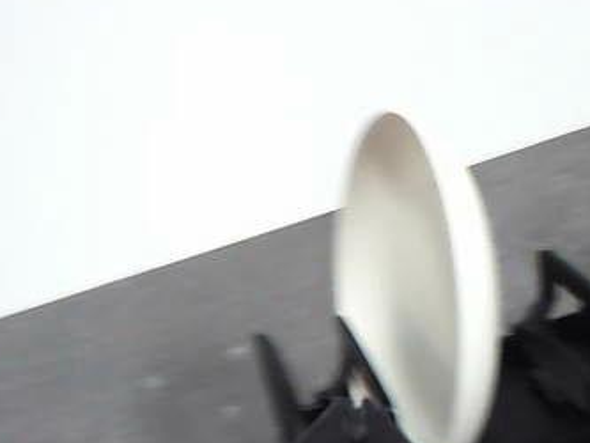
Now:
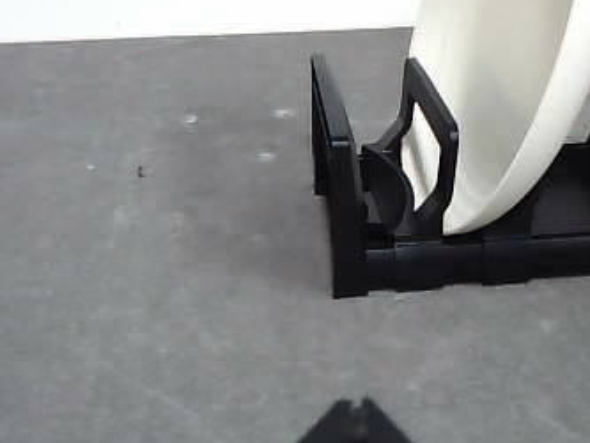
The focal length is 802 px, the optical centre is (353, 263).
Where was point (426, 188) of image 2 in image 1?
hidden
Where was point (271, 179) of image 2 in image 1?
[241, 439]
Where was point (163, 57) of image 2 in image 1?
[113, 310]
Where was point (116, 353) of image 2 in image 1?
out of view
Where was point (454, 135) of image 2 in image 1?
[389, 411]
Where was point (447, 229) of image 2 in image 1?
out of view
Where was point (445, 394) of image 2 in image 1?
out of view
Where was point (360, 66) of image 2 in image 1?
[294, 273]
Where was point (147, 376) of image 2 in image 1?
out of view
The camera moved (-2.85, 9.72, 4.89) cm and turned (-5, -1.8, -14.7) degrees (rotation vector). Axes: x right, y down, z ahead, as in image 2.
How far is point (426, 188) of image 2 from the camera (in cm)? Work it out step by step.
Same point in image 1: hidden, so can't triangulate
Depth: about 41.5 cm
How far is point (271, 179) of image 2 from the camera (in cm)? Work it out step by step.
Same point in image 1: (241, 439)
Lens distortion: small
Corrected for the turn = (241, 439) rotated by (5, 1.8, 14.7) degrees = (236, 337)
Parallax in y = 337 - 179 = 158 px
Pixels from centre = 337 - 263 = 74 px
Depth = (focal length * move down - pixels from centre * move ahead) / parallax = (802 * 9.72 - 74 * 4.89) / 158 = (7795.44 - 361.86) / 158 = 7433.58 / 158 = 47.0 cm
